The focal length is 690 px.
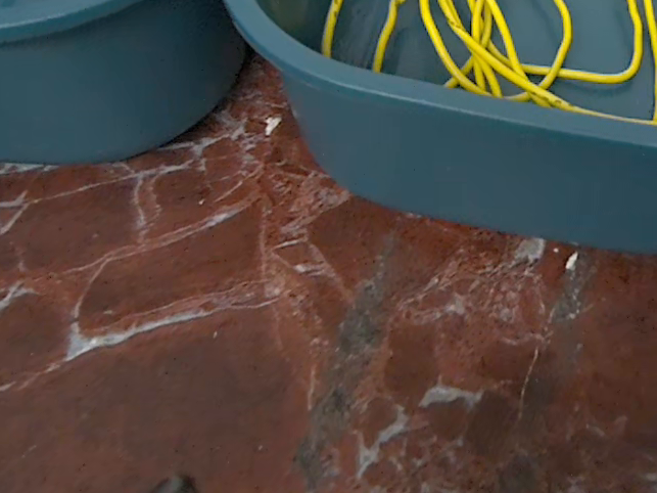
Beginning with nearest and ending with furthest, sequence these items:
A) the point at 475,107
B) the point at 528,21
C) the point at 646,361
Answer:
1. the point at 475,107
2. the point at 646,361
3. the point at 528,21

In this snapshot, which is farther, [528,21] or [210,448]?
[528,21]

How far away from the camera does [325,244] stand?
207mm

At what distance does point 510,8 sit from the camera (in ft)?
0.772

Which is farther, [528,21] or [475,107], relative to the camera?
[528,21]

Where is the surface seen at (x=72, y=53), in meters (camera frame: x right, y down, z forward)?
(-0.056, -0.043, 0.179)

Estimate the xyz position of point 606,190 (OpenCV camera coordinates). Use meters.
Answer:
(0.064, -0.011, 0.153)

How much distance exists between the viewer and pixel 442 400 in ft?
0.595

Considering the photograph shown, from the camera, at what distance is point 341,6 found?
23.2 centimetres

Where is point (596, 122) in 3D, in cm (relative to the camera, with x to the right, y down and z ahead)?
(5.5, -2.3, 13.4)

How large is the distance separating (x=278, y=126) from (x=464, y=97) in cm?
9.8

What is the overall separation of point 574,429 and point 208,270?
0.105m

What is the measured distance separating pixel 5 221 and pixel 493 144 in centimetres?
14.2

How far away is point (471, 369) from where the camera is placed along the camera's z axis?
184mm

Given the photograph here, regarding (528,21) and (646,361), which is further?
(528,21)

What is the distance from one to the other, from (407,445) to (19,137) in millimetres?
125

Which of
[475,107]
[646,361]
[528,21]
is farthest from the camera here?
[528,21]

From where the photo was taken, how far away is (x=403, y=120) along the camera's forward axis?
154mm

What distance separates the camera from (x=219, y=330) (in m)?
0.200

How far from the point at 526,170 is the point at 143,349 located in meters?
0.105

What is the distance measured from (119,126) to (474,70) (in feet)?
0.336

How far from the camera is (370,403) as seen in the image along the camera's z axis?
184 mm

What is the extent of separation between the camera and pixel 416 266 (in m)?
0.200
